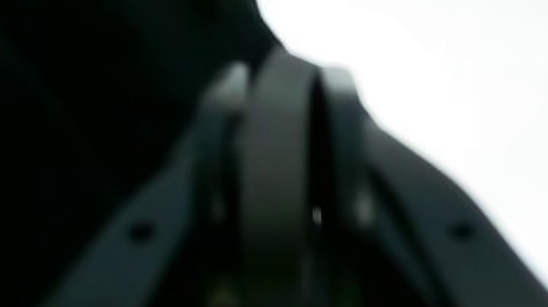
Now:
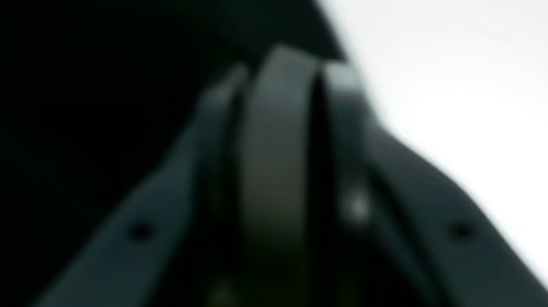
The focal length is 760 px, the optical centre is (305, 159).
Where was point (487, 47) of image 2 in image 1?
out of view
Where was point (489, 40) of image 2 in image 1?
out of view
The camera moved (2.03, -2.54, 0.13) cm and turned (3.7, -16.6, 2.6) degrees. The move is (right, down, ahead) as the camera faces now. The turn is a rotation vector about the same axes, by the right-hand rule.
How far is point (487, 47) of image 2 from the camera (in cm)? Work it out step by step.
In image 1: out of view, so can't triangulate
Depth by eye ~ 20.3 cm
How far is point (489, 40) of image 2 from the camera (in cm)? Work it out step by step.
In image 1: out of view, so can't triangulate
Depth by eye ~ 20.3 cm
